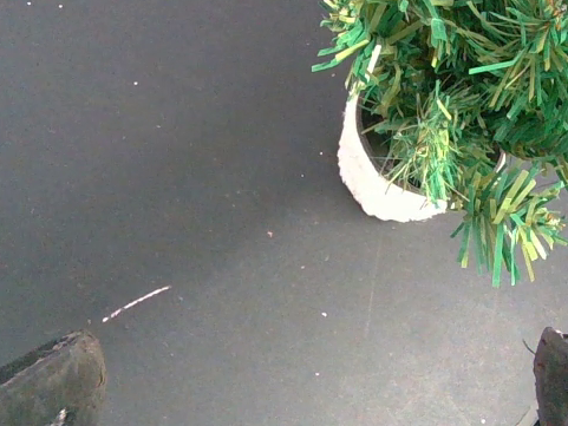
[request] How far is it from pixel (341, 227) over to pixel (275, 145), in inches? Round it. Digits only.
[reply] 3
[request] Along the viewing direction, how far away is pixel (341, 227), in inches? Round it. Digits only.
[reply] 12
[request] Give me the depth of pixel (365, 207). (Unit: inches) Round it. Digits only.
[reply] 12
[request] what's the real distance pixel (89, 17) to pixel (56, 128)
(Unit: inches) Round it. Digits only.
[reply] 3
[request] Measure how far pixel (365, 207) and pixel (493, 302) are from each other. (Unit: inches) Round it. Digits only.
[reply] 4
